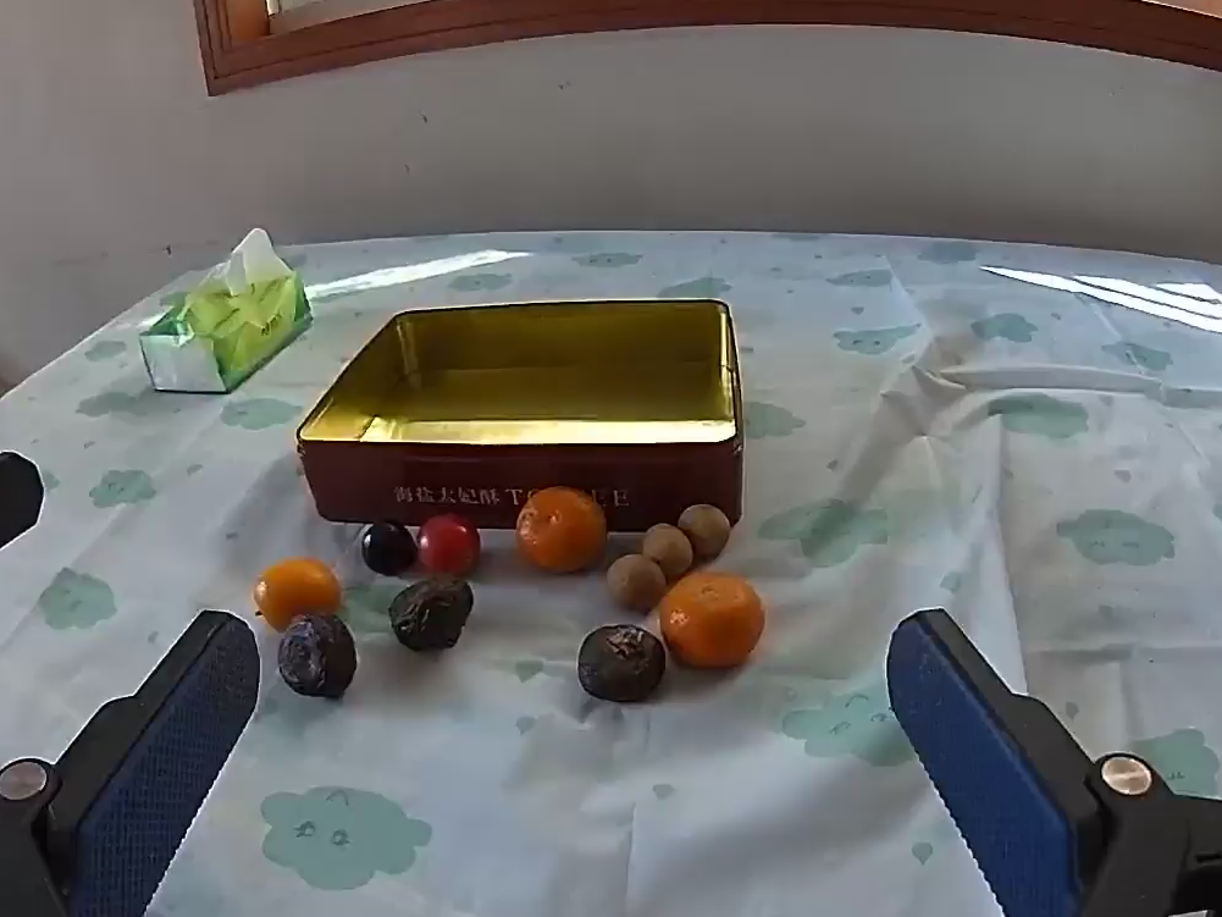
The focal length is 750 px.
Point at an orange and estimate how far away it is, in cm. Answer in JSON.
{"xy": [709, 613], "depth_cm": 28.0}
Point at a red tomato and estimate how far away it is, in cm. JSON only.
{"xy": [452, 547], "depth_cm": 34.3}
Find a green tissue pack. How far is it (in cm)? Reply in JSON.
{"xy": [227, 326], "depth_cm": 55.3}
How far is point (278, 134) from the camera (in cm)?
98.7
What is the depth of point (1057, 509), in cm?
33.7
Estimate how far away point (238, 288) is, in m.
0.577
